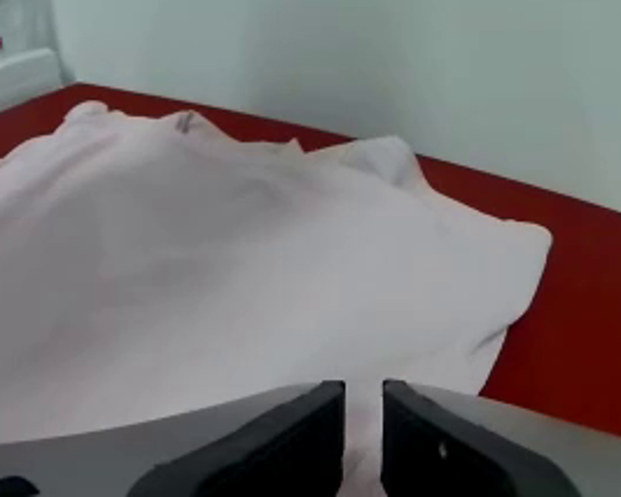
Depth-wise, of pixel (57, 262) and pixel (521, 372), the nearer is pixel (521, 372).
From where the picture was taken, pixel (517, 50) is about 25.4 centimetres away.
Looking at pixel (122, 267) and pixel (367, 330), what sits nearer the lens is pixel (367, 330).
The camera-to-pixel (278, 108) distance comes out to 43.8 centimetres.
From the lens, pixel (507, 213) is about 27.4 centimetres away.
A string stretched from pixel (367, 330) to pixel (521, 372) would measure 8.8 centimetres.
